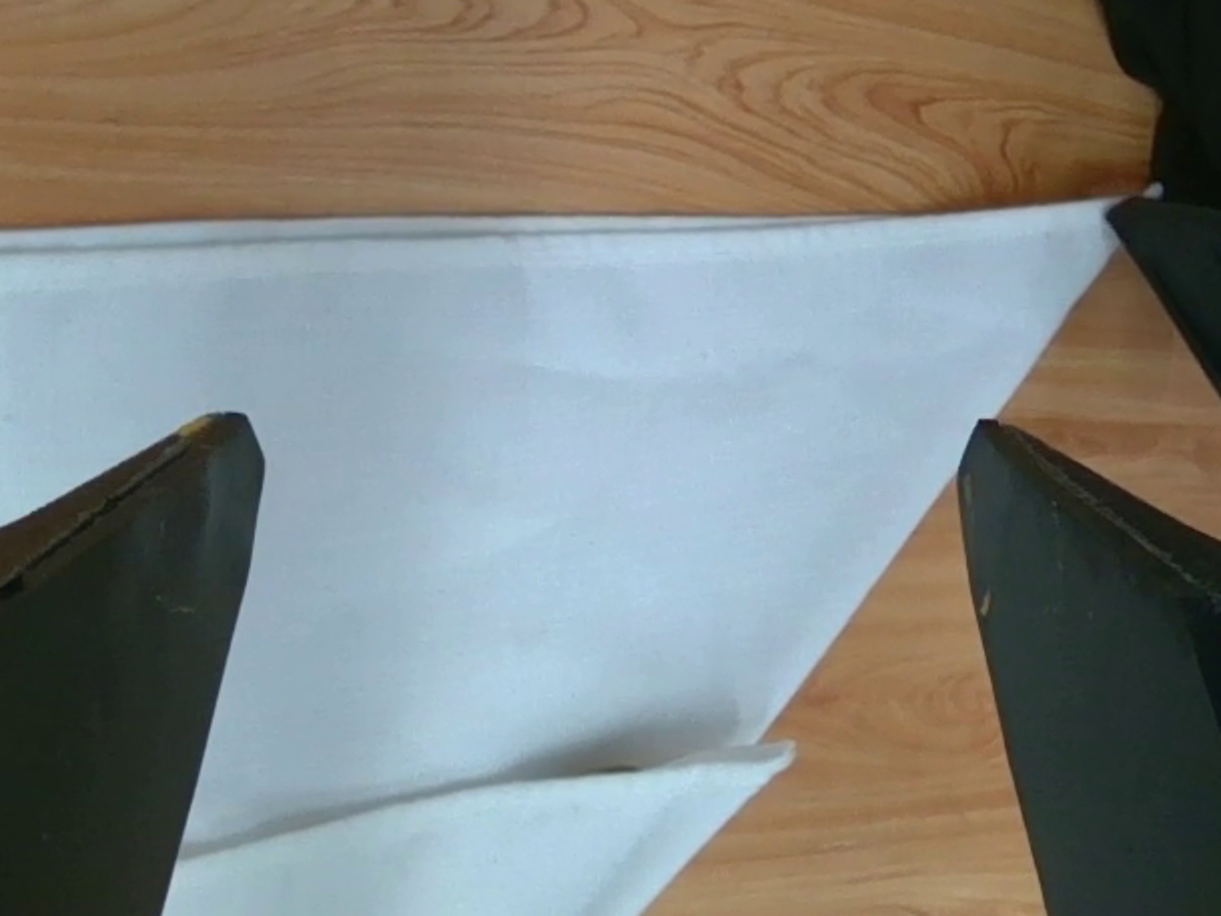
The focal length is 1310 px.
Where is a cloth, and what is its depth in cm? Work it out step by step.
Location: (608, 417)
Edges: (268, 224), (283, 907)
Size in pixels = sqrt((283 - 268)**2 + (907 - 224)**2) = 683 px
Actual size ~ 19.2 cm
Distance from the camera = focal length * actual size / size in pixels = 1310 * 19.2 / 683 = 36.8 cm
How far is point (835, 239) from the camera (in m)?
0.426
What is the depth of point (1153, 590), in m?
0.097
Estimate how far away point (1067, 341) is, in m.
0.480
